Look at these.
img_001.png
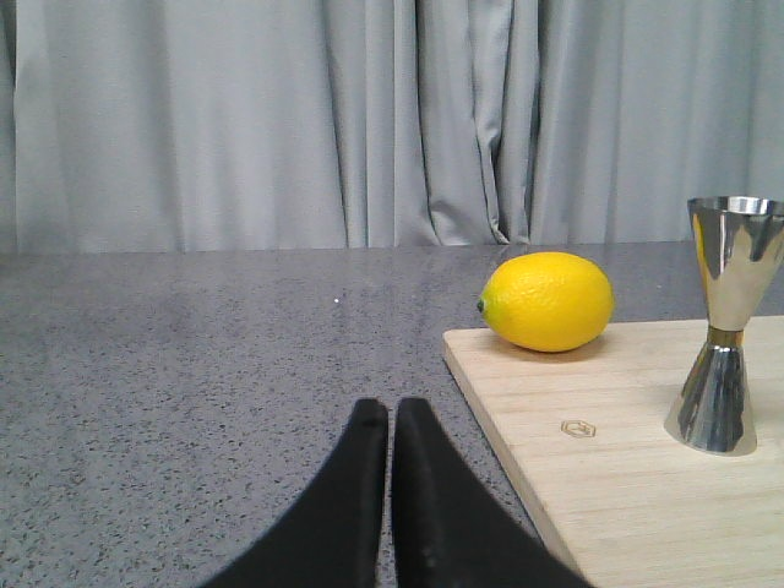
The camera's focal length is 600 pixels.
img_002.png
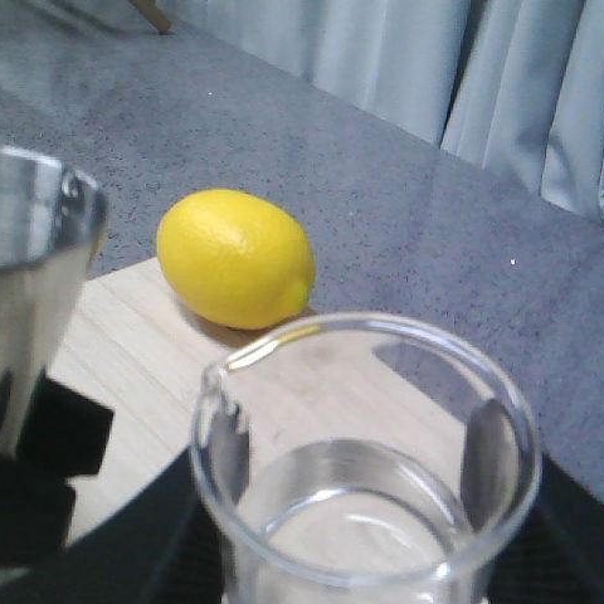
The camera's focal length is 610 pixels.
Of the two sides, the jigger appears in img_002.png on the left.
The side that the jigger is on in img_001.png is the right.
